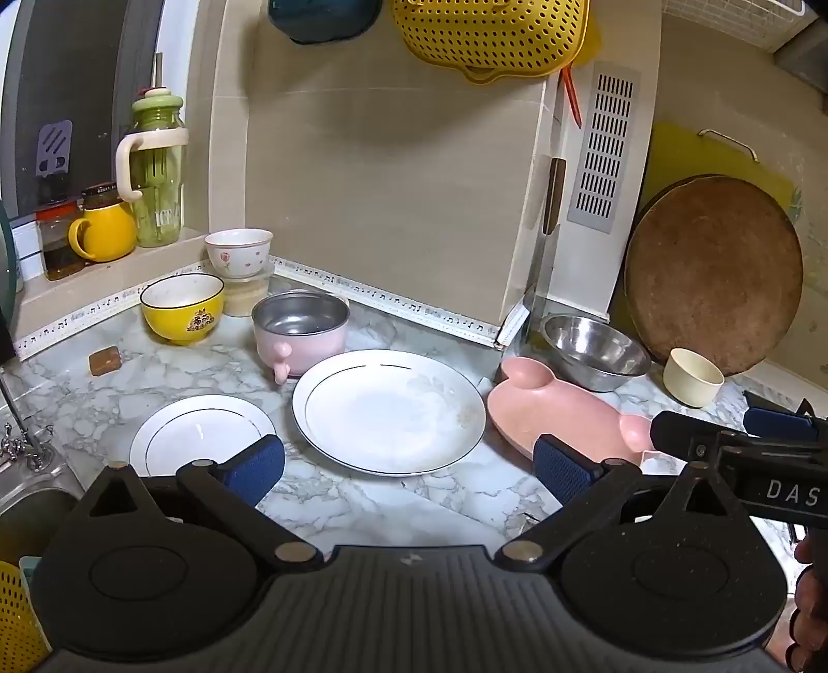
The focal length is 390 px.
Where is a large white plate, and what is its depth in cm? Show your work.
Pixel: (388, 411)
Edges: (291, 403), (485, 424)
Apparent span = √((485 − 291)² + (424 − 403)²) = 195 px
Actual span ≈ 19.7 cm
Depth = focal length × actual span ÷ apparent span = 390 × 19.7 ÷ 195 = 39.4 cm
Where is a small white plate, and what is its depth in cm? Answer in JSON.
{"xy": [202, 432], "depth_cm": 35.5}
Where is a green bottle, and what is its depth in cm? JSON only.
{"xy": [154, 171], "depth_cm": 44.8}
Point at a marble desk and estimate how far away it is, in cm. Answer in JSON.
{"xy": [361, 508], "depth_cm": 31.4}
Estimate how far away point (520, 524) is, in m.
0.312
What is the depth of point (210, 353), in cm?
48.5
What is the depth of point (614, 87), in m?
0.463
